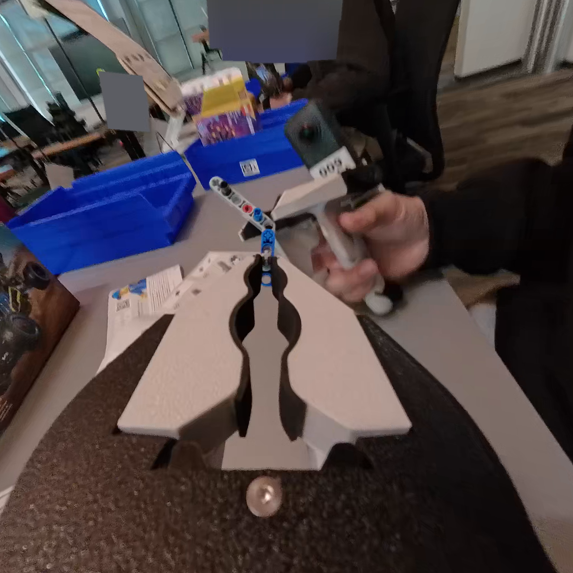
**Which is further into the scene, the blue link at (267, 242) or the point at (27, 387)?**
point at (27, 387)

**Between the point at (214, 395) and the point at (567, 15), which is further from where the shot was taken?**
point at (567, 15)

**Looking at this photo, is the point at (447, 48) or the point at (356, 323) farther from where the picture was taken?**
point at (447, 48)

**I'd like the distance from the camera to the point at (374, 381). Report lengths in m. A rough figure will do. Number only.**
0.08

